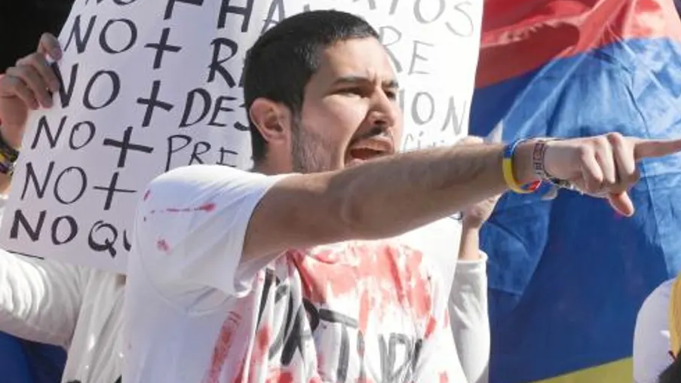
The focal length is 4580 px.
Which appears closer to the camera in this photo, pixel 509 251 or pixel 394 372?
pixel 394 372

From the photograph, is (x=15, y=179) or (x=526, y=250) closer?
(x=15, y=179)

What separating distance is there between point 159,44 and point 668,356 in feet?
3.90

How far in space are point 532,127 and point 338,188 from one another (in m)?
4.13

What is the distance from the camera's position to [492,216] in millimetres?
10545

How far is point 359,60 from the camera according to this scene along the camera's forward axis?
24.4 ft

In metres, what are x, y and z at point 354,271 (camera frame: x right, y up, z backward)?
(0.02, -0.13, -7.33)

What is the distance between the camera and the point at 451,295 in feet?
29.1

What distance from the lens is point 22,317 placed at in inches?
358

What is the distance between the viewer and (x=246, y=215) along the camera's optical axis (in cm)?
674

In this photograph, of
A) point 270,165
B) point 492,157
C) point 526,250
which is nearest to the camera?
point 492,157

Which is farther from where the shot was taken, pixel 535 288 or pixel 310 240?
pixel 535 288

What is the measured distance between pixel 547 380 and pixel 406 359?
2.96 metres

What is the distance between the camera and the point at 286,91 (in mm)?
7455

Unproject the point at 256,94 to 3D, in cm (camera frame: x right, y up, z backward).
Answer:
(-14, 16, -756)

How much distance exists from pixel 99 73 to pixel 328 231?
2180 millimetres

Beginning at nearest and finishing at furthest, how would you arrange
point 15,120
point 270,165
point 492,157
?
point 492,157 → point 270,165 → point 15,120

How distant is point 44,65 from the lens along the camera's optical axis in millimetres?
8844

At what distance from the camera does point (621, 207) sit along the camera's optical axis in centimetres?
631

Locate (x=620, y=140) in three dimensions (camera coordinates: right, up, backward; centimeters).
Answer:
(37, 7, -609)

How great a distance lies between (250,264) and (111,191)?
6.00ft

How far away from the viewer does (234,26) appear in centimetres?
875

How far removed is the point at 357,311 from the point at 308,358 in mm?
127
